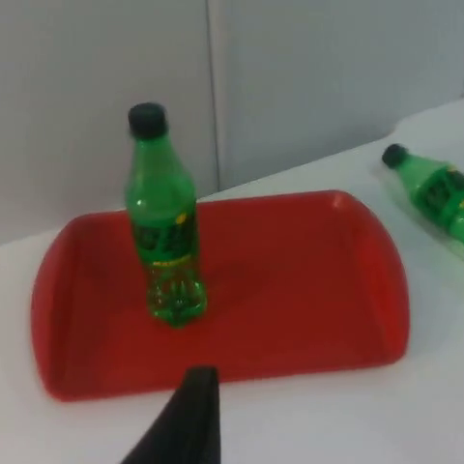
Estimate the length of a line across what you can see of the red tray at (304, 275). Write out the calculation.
Real span ≈ 38.2 cm
Edge pixels: (32, 313), (403, 270)
Apparent span = √((403 − 32)² + (313 − 270)²) = 373 px
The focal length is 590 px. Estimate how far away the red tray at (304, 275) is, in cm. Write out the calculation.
Depth = focal length × real span ÷ apparent span = 590 × 38.2 ÷ 373 = 60.4 cm
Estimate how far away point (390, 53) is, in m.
0.786
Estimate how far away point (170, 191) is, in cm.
50.0
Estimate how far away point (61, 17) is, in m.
0.575
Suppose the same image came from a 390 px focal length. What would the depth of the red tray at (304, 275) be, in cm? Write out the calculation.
Depth = focal length × real span ÷ apparent span = 390 × 38.2 ÷ 373 = 39.9 cm
